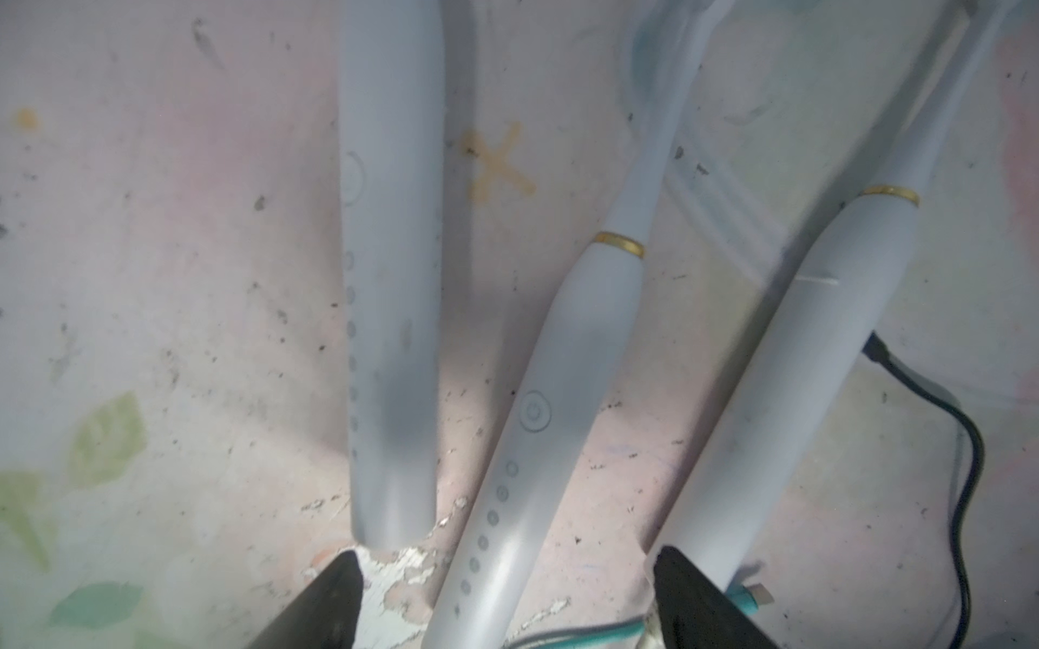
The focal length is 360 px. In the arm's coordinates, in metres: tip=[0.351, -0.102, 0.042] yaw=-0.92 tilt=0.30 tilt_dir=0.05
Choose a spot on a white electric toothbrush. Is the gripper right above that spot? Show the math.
White electric toothbrush: at (590, 318)
Where the gripper would land: (499, 515)
Offset right in the image ≈ 0.025 m
Offset up in the image ≈ 0.055 m
Image right, in the arm's axes = (cos(yaw), sin(yaw)) = (cos(-0.92), sin(-0.92)) = (0.606, -0.796)
Image up, in the arm's axes = (-sin(yaw), cos(yaw)) = (0.796, 0.606)
Move = offset right × image right + offset up × image up = 0.025 × (0.606, -0.796) + 0.055 × (0.796, 0.606) = (0.059, 0.013) m
Target = tip + move = (0.351, -0.102) + (0.059, 0.013) = (0.410, -0.089) m
Distance to move = √(0.059² + 0.013²) = 0.060 m
Lined up (within 0.02 m)? 0.060 ≥ 0.02, so no
